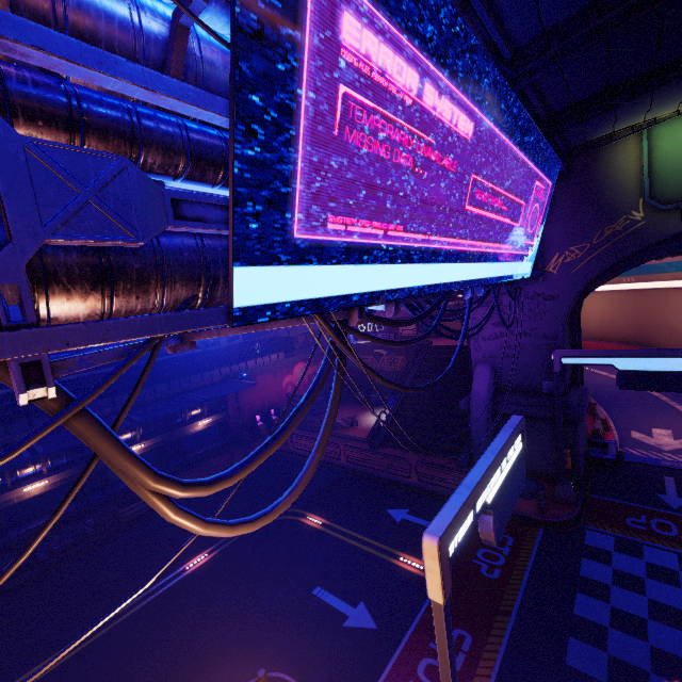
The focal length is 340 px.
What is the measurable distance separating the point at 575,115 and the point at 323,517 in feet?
63.5

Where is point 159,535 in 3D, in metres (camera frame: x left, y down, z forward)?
(9.70, 10.38, 18.20)

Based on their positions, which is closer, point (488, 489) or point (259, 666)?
point (488, 489)

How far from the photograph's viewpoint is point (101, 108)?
3.13m

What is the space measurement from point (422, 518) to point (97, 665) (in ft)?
44.1

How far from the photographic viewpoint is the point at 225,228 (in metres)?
3.71

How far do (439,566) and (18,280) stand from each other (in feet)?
18.9

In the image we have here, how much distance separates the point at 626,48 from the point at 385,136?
314 inches

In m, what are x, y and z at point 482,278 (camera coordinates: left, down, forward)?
(-3.91, -1.73, 9.45)

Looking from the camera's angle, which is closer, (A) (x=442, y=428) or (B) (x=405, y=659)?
(B) (x=405, y=659)

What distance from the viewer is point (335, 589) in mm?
13242

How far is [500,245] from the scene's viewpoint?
32.4ft

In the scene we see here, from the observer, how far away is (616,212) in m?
14.9

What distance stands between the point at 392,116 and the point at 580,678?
14342mm

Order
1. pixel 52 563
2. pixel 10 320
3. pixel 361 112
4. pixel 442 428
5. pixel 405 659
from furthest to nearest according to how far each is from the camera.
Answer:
pixel 442 428, pixel 52 563, pixel 405 659, pixel 361 112, pixel 10 320

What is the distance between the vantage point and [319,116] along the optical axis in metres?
3.67

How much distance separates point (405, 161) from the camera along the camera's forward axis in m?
5.12

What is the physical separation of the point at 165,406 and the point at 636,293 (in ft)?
158

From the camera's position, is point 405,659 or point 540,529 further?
point 540,529

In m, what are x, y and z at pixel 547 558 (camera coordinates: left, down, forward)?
(-8.05, 8.51, 13.32)

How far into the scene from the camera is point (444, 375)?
816 centimetres

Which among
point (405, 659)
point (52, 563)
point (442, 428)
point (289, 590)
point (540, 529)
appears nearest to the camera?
point (405, 659)

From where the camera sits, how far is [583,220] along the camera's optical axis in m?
15.7
